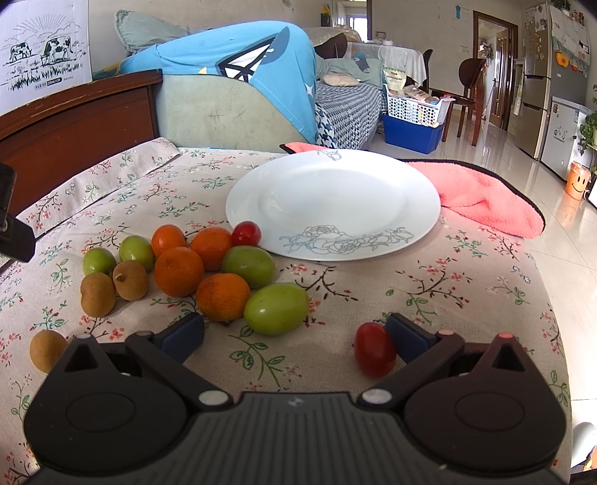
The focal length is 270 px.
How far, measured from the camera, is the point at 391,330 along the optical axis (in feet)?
0.401

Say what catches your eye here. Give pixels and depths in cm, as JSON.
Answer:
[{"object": "white plate", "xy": [332, 202], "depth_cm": 27.1}, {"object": "pink towel", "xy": [481, 194], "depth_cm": 24.6}, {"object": "red tomato", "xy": [246, 233], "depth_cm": 19.1}, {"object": "blue cover", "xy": [274, 78], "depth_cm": 38.0}]

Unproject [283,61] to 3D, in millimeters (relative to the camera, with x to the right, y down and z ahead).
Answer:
(-17, -296, 362)

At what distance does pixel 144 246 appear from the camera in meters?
0.191

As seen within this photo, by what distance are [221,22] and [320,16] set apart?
1.927 meters

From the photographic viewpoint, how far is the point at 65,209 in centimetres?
28.7

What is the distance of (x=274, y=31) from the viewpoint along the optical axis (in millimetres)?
338

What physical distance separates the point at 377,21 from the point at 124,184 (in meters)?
4.964

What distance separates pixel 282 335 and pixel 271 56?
412 mm

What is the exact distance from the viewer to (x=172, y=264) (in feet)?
0.539

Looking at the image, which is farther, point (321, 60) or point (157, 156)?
point (321, 60)

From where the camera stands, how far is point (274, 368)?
13.6 cm

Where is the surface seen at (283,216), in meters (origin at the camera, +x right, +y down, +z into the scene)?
(-0.010, -0.032, 0.253)

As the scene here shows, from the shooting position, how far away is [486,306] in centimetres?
16.3

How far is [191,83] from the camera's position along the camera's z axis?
42.1 centimetres

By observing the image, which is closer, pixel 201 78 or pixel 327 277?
pixel 327 277

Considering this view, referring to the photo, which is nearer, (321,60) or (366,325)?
(366,325)

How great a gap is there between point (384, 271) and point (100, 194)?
39.2cm
